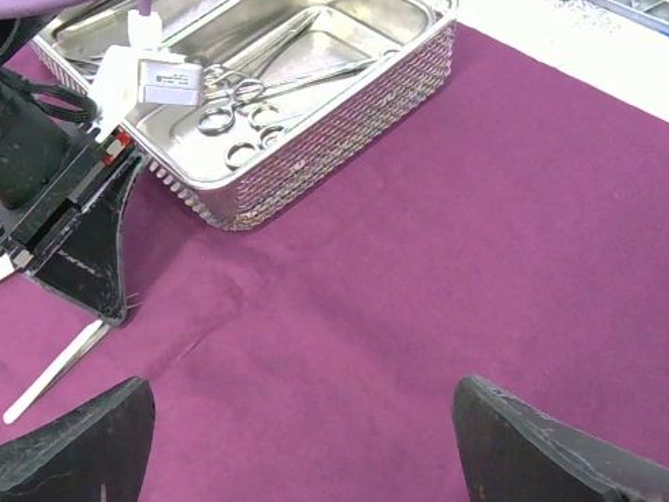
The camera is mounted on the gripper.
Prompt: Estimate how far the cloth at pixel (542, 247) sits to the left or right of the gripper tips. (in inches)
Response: 6.3 inches to the right, approximately.

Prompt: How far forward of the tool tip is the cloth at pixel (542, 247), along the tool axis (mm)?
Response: Approx. 206 millimetres.

